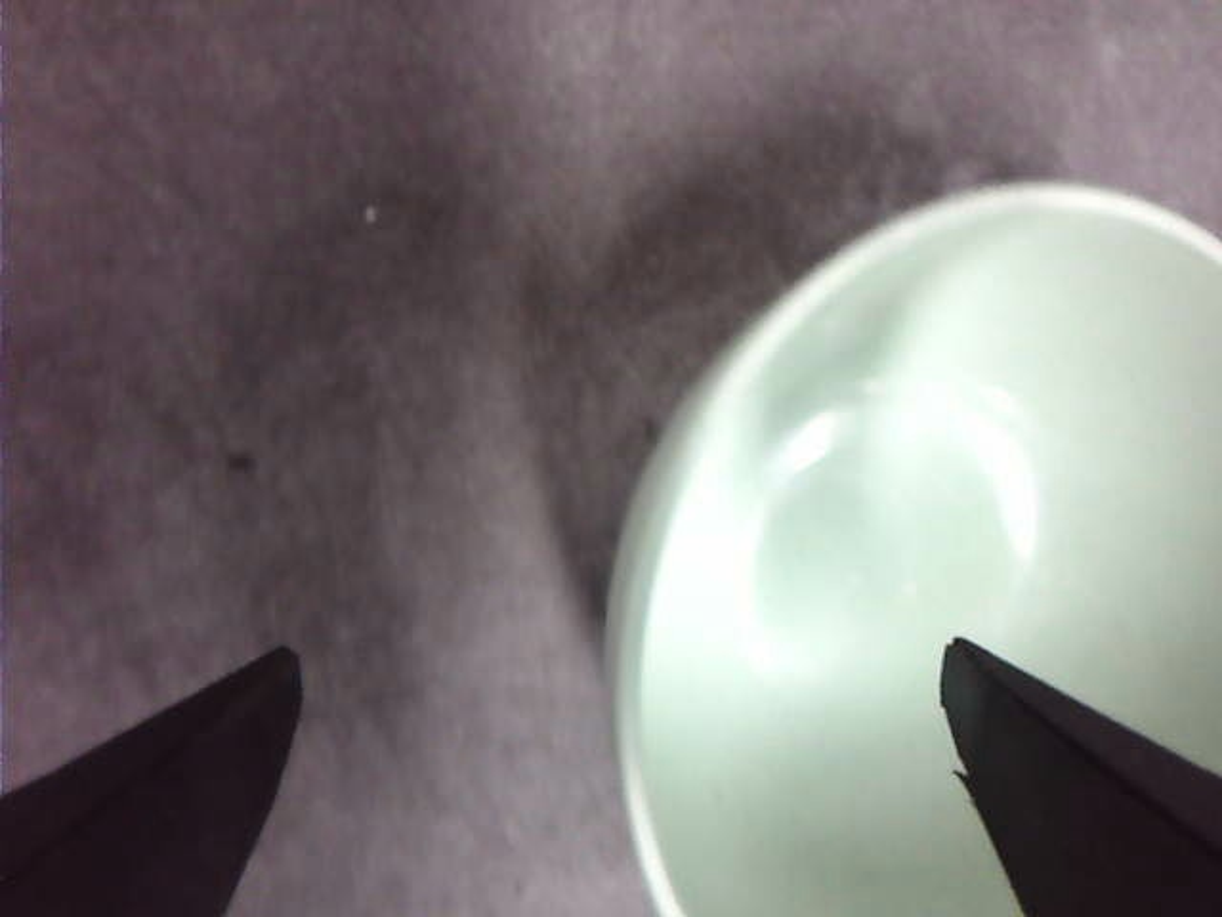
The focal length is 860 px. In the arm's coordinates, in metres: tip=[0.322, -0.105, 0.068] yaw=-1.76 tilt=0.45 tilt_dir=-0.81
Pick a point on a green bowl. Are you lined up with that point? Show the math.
Green bowl: pixel (961, 438)
Going straight down, the gripper lands at: (632, 668)
Error right in the picture ≈ 0.081 m
Error up in the picture ≈ 0.034 m
Picture right, in the arm's axes = (cos(yaw), sin(yaw)) = (cos(-1.76), sin(-1.76)) = (-0.188, -0.982)
Picture up, in the arm's axes = (-sin(yaw), cos(yaw)) = (0.982, -0.188)
Move = error right × picture right + error up × picture up = 0.081 × (-0.188, -0.982) + 0.034 × (0.982, -0.188) = (0.018, -0.086) m
New position = tip + move = (0.322, -0.105) + (0.018, -0.086) = (0.340, -0.191) m
Distance to move = √(0.018² + (-0.086)²) = 0.088 m
Lined up (within 0.02 m)? 0.088 ≥ 0.02, so no
